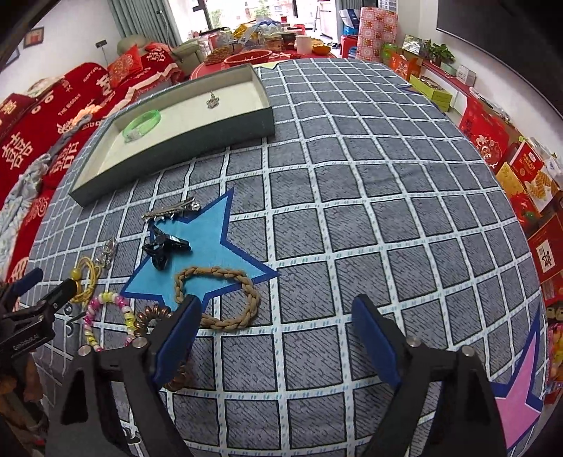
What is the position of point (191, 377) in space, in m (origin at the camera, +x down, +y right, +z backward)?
(0.090, -0.055, -0.113)

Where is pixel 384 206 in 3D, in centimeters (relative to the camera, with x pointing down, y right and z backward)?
(-2.7, 8.6, -15.5)

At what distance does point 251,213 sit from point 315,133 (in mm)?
116

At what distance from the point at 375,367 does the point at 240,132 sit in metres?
0.222

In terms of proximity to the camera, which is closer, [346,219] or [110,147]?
[346,219]

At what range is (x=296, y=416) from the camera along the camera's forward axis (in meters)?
0.096

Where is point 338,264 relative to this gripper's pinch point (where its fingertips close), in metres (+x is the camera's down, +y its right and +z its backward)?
(-0.021, 0.041, -0.010)

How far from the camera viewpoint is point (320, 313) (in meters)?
0.126

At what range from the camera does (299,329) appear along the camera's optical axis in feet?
0.403

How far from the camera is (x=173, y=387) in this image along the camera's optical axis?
10.5 centimetres

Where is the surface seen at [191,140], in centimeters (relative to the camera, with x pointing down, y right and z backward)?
(-10.2, -8.6, -19.3)

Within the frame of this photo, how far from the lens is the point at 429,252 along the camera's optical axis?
13.2cm

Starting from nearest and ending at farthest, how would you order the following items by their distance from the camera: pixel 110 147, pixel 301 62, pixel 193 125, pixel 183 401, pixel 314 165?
pixel 183 401 < pixel 314 165 < pixel 193 125 < pixel 110 147 < pixel 301 62

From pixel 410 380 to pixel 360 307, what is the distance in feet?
0.176

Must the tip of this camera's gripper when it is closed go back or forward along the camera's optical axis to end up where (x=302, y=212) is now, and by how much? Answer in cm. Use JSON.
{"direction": "forward", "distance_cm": 3.2}

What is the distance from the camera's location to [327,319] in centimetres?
12.3

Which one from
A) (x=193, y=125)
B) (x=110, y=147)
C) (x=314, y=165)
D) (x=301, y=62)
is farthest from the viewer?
(x=301, y=62)

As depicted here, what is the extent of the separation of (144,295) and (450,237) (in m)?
0.250

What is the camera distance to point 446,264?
12.5 centimetres

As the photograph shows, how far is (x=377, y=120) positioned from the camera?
0.695 ft

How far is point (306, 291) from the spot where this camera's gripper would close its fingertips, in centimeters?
1.9

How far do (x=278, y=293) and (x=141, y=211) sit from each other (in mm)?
161

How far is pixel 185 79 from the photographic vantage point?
5.812ft

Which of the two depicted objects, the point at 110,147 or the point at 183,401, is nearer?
the point at 183,401

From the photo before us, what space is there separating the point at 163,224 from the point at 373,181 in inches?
7.42

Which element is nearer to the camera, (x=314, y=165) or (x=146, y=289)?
(x=146, y=289)

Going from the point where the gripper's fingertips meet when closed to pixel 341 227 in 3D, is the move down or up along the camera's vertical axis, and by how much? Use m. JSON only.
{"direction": "up", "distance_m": 0.046}
